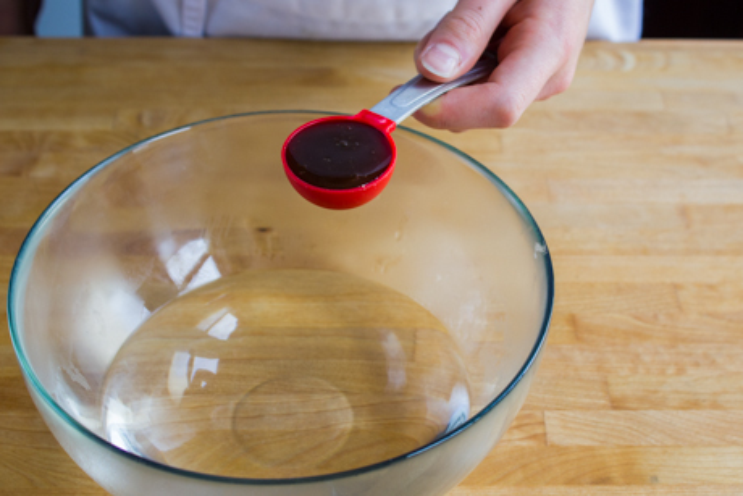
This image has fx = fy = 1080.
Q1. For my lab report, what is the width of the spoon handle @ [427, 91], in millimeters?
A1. It measures about 12 mm.

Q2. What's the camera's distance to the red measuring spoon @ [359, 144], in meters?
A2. It's about 0.449 m away.

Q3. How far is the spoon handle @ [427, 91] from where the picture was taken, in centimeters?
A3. Looks like 46.9 cm.

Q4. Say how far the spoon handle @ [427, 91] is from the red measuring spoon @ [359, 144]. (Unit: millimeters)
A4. roughly 44 mm

